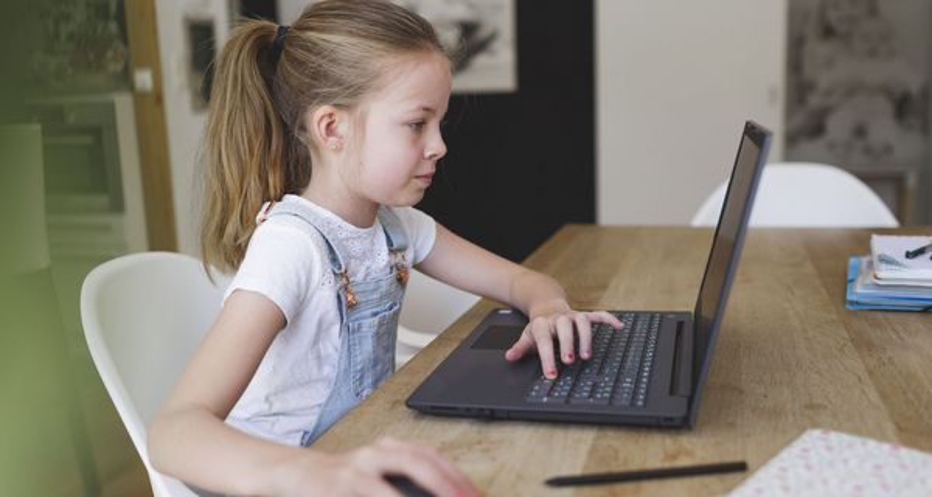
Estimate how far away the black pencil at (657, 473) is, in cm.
72.1
